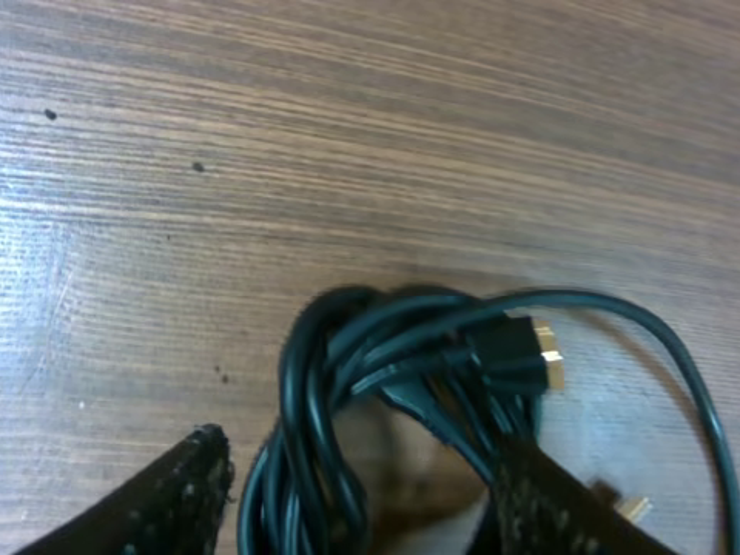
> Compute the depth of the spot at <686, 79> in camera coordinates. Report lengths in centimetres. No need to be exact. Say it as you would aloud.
Twenty centimetres
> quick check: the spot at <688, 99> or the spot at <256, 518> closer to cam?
The spot at <256, 518>
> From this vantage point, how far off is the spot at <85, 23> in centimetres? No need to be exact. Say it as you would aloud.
Fifteen centimetres
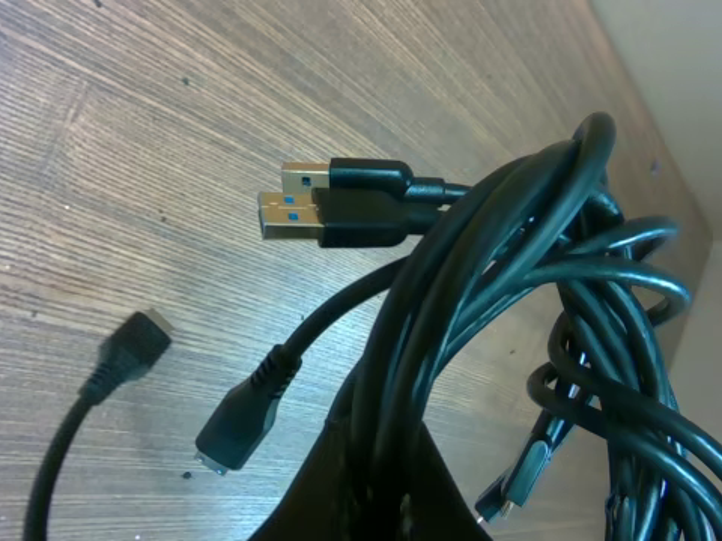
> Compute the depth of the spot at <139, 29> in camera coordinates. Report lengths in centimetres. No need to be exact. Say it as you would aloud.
Twenty-two centimetres
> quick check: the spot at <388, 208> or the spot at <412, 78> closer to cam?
The spot at <388, 208>
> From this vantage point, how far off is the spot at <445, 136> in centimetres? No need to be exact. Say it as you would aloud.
Thirty-five centimetres
